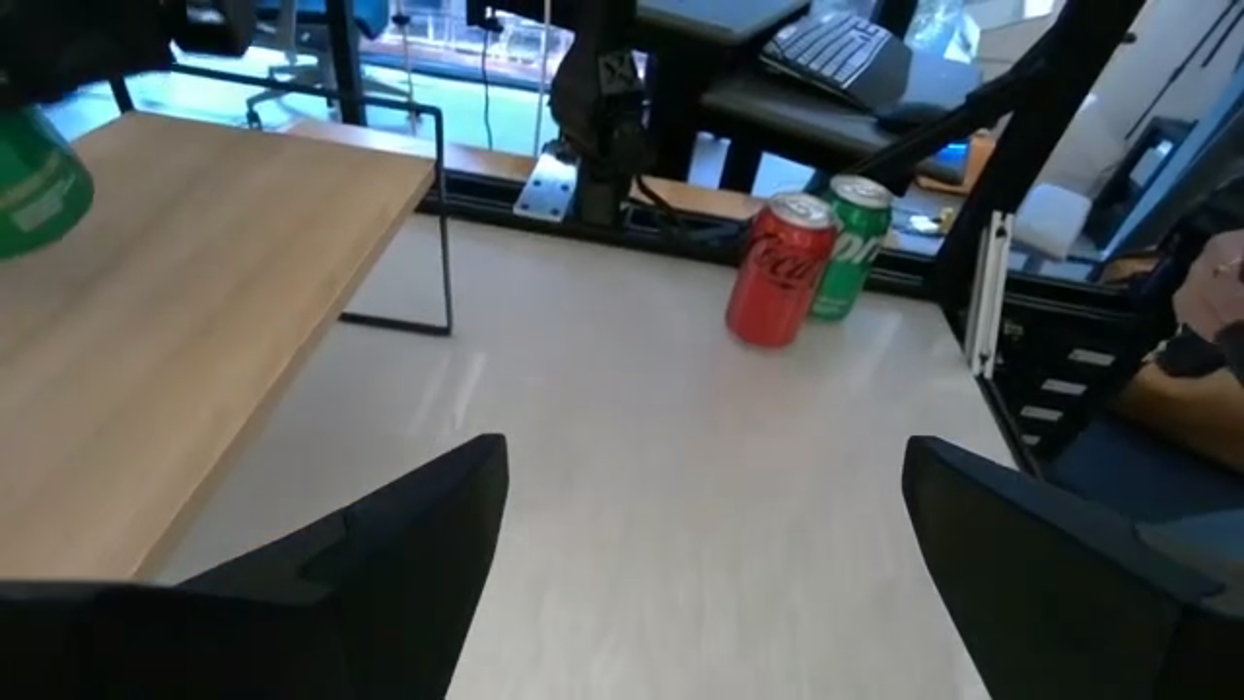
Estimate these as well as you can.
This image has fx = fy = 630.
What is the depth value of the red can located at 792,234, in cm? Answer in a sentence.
The z-distance from the camera to the red can located at 792,234 is 46.3 centimetres.
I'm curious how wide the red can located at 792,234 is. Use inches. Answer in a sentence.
The span of the red can located at 792,234 from edge to edge is 2.3 inches.
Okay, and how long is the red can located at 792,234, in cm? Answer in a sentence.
Lengthwise, the red can located at 792,234 comes in at around 12.7 centimetres.
